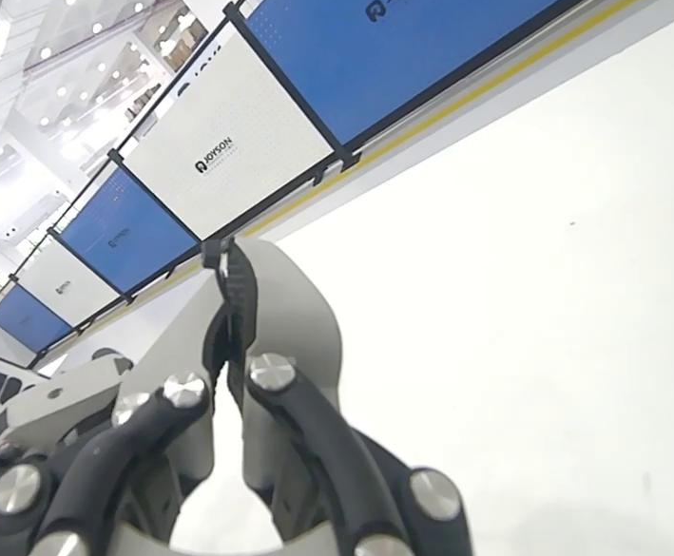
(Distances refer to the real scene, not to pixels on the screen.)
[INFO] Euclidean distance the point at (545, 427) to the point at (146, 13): 841 cm
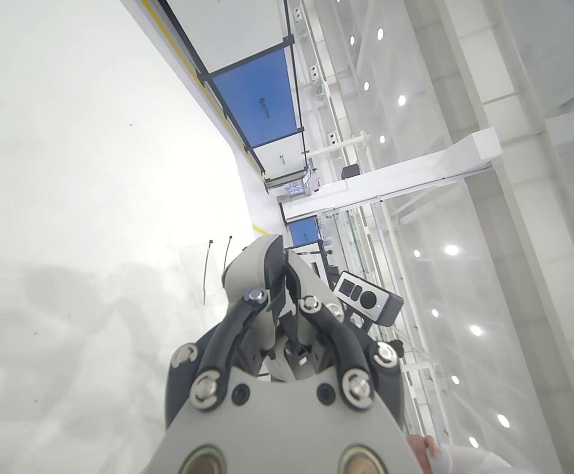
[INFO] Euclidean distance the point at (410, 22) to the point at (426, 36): 39 cm
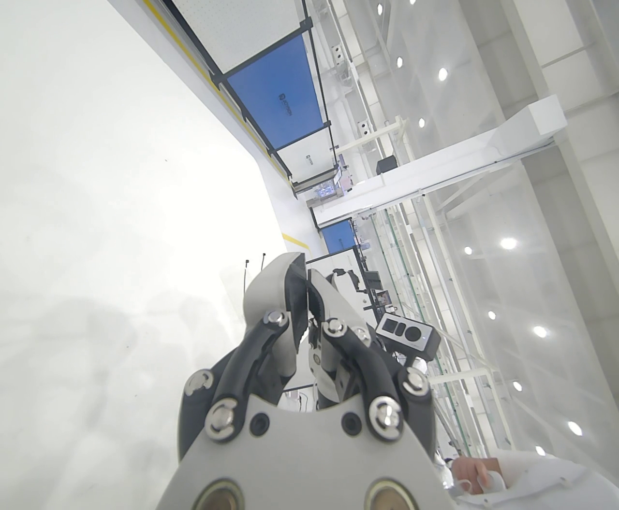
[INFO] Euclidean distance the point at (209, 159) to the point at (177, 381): 38 cm
